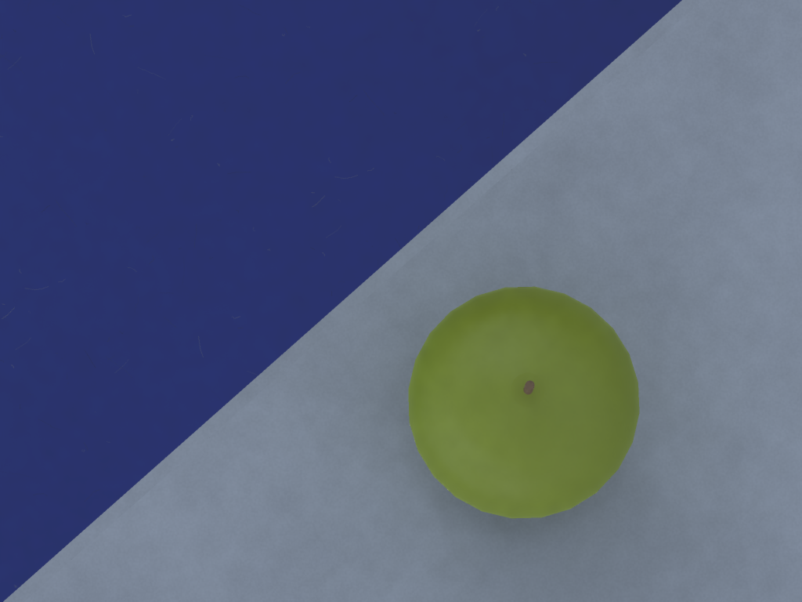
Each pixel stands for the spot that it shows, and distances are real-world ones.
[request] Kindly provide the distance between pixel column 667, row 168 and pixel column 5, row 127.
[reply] About 0.69 meters apart.
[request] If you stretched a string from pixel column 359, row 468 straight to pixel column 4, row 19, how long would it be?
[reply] Straight line: 0.71 meters.
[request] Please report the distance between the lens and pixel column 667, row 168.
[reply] Maybe 0.81 meters.
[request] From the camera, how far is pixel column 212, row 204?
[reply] Maybe 1.43 meters.
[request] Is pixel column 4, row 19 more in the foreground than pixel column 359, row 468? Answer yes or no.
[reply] No
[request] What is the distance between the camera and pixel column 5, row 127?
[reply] Approximately 1.43 meters.
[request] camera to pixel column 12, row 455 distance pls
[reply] About 1.41 meters.
